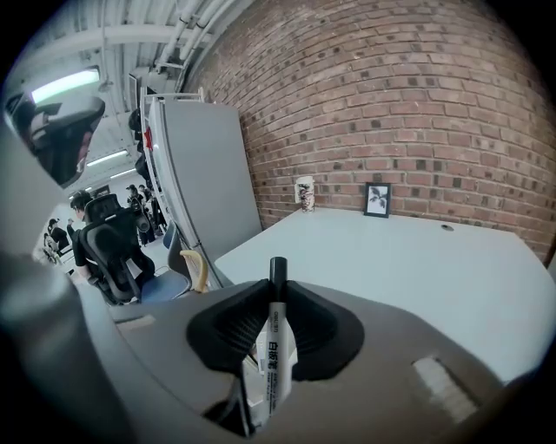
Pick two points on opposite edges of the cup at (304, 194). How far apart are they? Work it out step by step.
Physical span ≈ 17.7 cm
Edge pixels: (304, 176), (304, 212)
Span in the image = 212 - 176 = 36 px
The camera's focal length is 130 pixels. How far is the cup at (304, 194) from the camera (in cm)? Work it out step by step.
Depth = focal length * physical span / span in the image = 130 * 17.7 / 36 = 63.9 cm
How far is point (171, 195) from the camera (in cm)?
53.2
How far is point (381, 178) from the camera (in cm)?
46.7
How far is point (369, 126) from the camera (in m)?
0.41
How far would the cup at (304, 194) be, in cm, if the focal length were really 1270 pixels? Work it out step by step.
Depth = focal length * physical span / span in the image = 1270 * 17.7 / 36 = 624.4 cm
